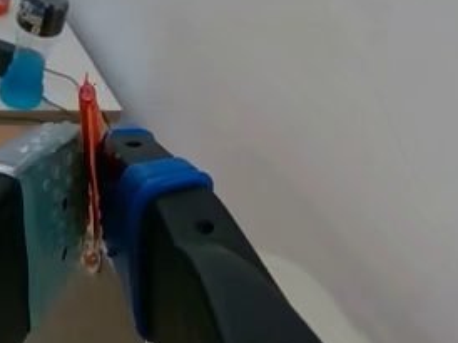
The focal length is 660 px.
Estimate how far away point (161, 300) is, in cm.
9.9
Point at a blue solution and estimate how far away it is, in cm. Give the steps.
Location: (22, 81)
Edge pixels: (20, 109), (24, 49)
Span in pixels = √((24 − 20)² + (109 − 49)²) = 60 px
True span ≈ 9.3 cm
Distance from the camera = focal length × true span ÷ span in pixels = 660 × 9.3 ÷ 60 = 102.3 cm
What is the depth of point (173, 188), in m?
0.103
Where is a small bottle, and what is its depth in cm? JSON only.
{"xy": [44, 4], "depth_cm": 91.0}
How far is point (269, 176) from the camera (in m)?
0.841
